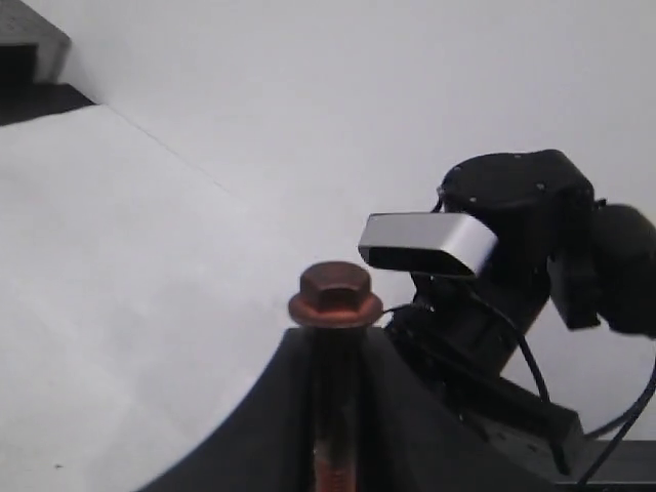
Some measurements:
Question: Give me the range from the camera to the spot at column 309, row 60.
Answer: Maybe 70.4 cm.

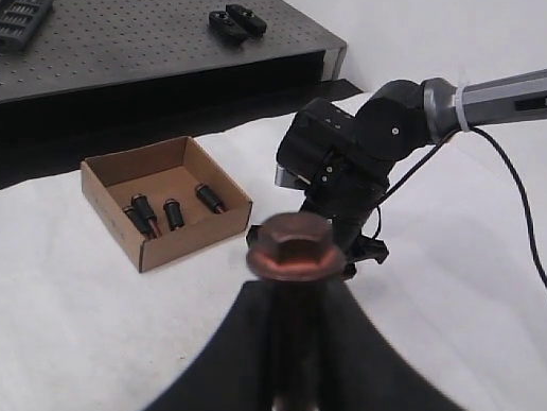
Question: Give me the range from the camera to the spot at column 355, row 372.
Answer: Maybe 8.1 cm.

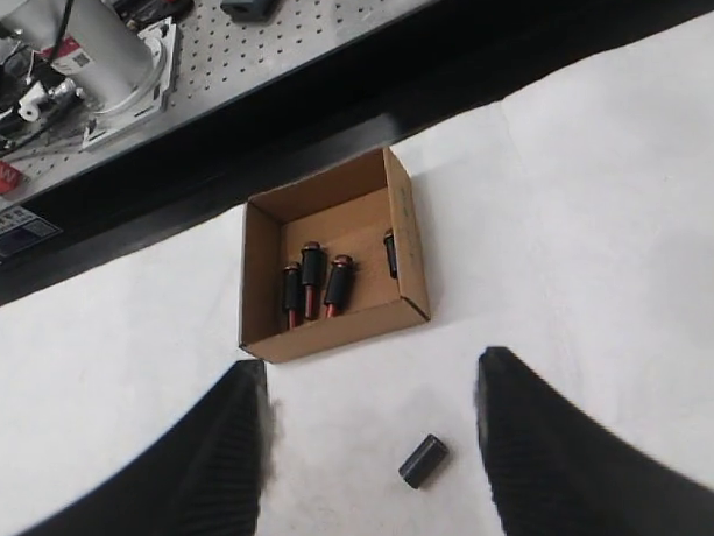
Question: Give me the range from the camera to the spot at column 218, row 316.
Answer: Maybe 55.3 cm.

